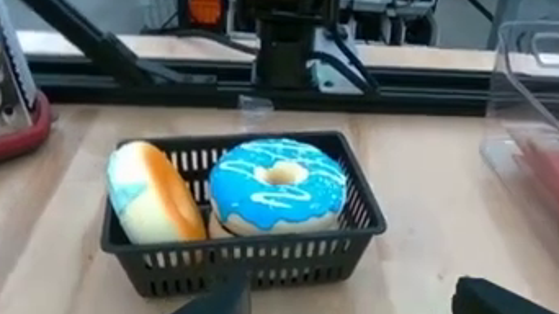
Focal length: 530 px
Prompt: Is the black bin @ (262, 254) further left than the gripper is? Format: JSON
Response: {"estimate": true}

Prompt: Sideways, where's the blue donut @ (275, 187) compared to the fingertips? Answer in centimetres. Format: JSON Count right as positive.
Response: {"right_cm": -2.5}

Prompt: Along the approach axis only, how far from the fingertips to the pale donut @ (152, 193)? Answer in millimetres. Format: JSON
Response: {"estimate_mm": 177}

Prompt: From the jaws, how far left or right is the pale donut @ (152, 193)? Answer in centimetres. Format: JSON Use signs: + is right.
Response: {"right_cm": -9.1}

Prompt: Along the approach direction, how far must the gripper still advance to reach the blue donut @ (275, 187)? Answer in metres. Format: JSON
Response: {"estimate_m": 0.194}

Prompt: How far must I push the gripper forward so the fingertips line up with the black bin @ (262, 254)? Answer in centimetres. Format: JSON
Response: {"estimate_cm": 16.6}

